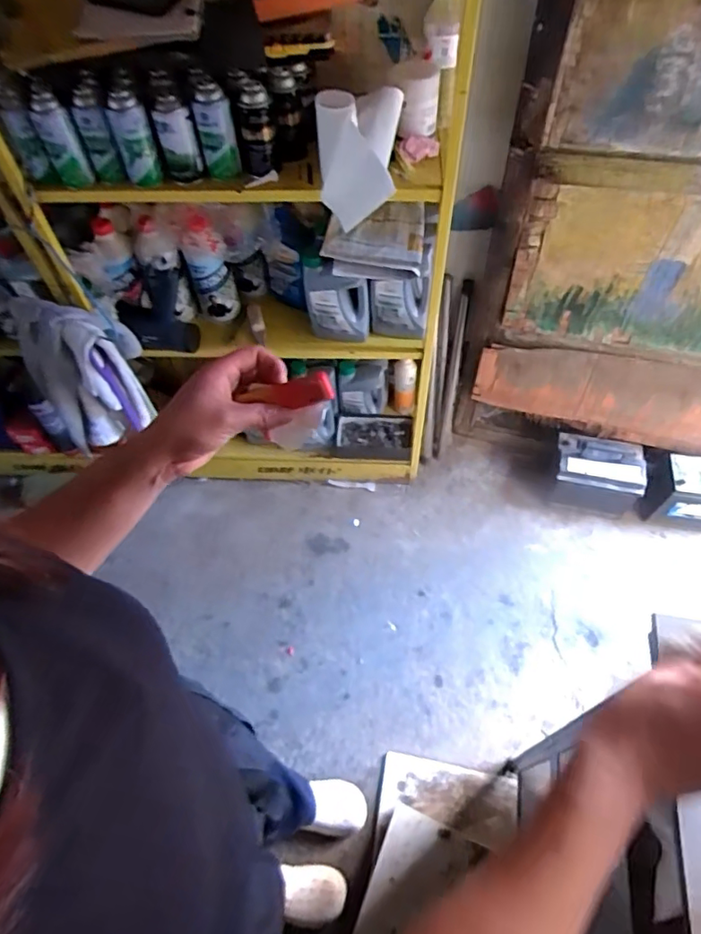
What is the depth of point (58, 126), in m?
0.916
